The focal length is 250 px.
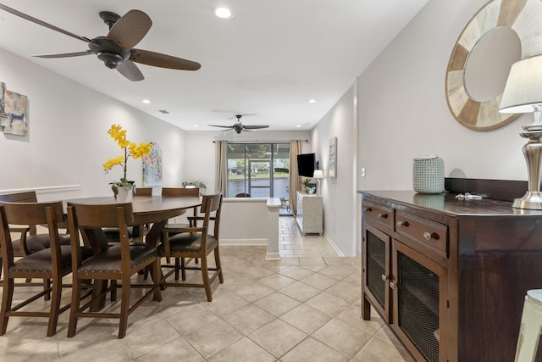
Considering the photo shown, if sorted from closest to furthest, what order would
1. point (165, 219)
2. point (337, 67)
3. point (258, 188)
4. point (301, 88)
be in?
point (165, 219) < point (337, 67) < point (301, 88) < point (258, 188)

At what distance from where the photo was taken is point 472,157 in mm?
1474

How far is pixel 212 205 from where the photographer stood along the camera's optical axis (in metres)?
2.22

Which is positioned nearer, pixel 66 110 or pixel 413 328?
pixel 413 328

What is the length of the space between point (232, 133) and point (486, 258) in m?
7.10

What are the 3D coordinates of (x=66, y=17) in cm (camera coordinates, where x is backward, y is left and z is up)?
(-206, 170, 136)

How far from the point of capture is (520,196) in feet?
3.72

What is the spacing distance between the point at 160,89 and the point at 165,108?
1.21m

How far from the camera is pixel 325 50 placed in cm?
262

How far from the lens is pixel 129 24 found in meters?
1.56

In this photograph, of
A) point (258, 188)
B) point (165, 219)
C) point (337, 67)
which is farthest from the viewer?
point (258, 188)

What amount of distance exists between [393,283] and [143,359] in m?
1.48

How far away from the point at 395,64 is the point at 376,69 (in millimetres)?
431

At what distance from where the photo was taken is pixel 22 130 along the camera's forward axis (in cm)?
283

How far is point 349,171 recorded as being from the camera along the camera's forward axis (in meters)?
3.89

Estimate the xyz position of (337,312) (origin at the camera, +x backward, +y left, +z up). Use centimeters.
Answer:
(-192, -51, -102)

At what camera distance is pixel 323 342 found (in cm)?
159

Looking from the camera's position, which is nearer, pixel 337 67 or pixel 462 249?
pixel 462 249

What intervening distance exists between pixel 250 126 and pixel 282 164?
9.57ft

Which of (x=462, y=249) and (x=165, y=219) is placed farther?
(x=165, y=219)

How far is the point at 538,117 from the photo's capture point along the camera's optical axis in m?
0.94

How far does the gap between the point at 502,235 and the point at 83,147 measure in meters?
4.67

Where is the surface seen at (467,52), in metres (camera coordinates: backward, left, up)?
(-1.46, -1.16, 0.76)
